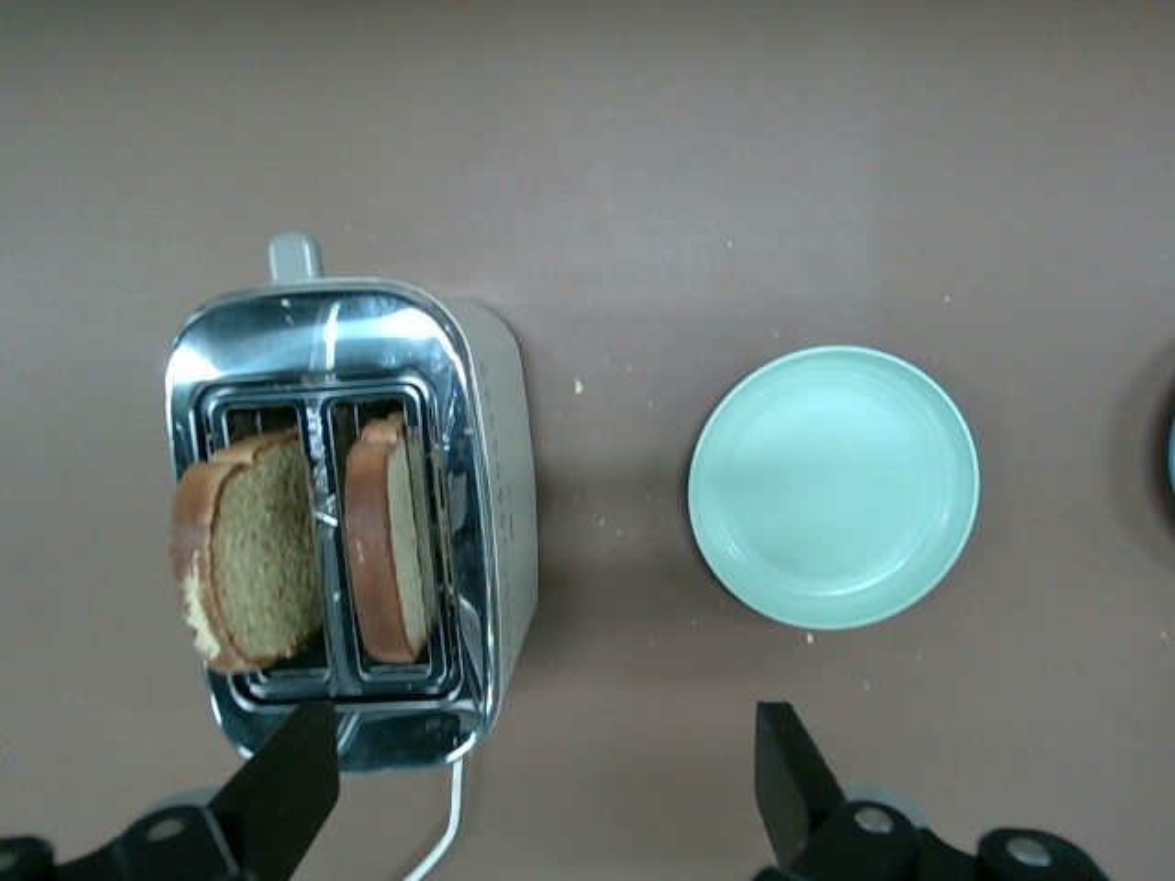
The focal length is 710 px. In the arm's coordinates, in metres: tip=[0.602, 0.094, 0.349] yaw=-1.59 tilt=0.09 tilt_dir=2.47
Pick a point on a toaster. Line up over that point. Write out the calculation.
Toaster: pixel (313, 353)
Going straight down, the gripper lands at: (608, 453)
Offset right in the picture ~ -0.129 m
Offset up in the picture ~ 0.080 m
Picture right, in the arm's axes = (cos(yaw), sin(yaw)) = (cos(-1.59), sin(-1.59)) = (-0.019, -1.000)
Picture up, in the arm's axes = (-sin(yaw), cos(yaw)) = (1.000, -0.019)
Move = offset right * picture right + offset up * picture up = -0.129 * (-0.019, -1.000) + 0.080 * (1.000, -0.019) = (0.082, 0.127) m
Target = tip + move = (0.602, 0.094) + (0.082, 0.127) = (0.684, 0.221) m
Length of the move = sqrt(0.082**2 + 0.127**2) = 0.151 m
Lined up to begin with (within 0.02 m)? 0.151 >= 0.02, so no
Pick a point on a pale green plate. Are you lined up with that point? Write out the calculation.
Pale green plate: pixel (834, 472)
Going straight down, the gripper lands at: (608, 453)
Offset right in the picture ~ 0.161 m
Offset up in the picture ~ -0.015 m
Picture right, in the arm's axes = (cos(yaw), sin(yaw)) = (cos(-1.59), sin(-1.59)) = (-0.019, -1.000)
Picture up, in the arm's axes = (-sin(yaw), cos(yaw)) = (1.000, -0.019)
Move = offset right * picture right + offset up * picture up = 0.161 * (-0.019, -1.000) + (-0.015) * (1.000, -0.019) = (-0.018, -0.161) m
Target = tip + move = (0.602, 0.094) + (-0.018, -0.161) = (0.584, -0.067) m
Length of the move = sqrt((-0.018)**2 + (-0.161)**2) = 0.162 m
Lined up (within 0.02 m)? 0.162 >= 0.02, so no
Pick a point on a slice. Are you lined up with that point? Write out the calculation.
Slice: pixel (243, 522)
Going straight down, the gripper lands at: (608, 453)
Offset right in the picture ~ -0.155 m
Offset up in the picture ~ 0.006 m (measured parallel to the ground, though from here the point appears below the landing spot)
Picture right, in the arm's axes = (cos(yaw), sin(yaw)) = (cos(-1.59), sin(-1.59)) = (-0.019, -1.000)
Picture up, in the arm's axes = (-sin(yaw), cos(yaw)) = (1.000, -0.019)
Move = offset right * picture right + offset up * picture up = -0.155 * (-0.019, -1.000) + 0.006 * (1.000, -0.019) = (0.009, 0.155) m
Target = tip + move = (0.602, 0.094) + (0.009, 0.155) = (0.611, 0.249) m
Length of the move = sqrt(0.009**2 + 0.155**2) = 0.155 m
Lined up (within 0.02 m)? 0.155 >= 0.02, so no
